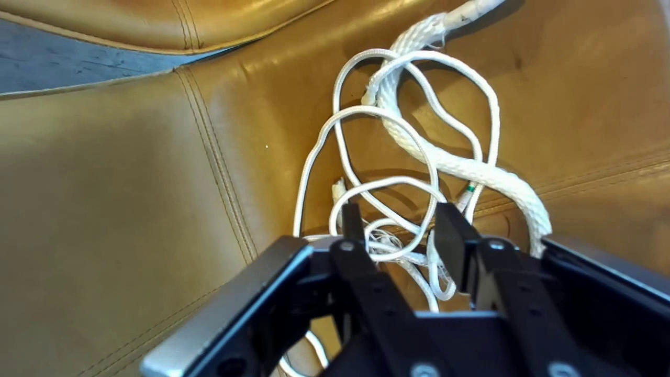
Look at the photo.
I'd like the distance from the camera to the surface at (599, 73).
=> 297 mm.
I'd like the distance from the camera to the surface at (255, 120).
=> 365 mm.
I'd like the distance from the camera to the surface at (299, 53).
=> 350 mm.
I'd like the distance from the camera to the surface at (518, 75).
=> 310 mm.
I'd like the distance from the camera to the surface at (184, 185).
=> 335 mm.
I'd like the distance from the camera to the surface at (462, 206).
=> 331 mm.
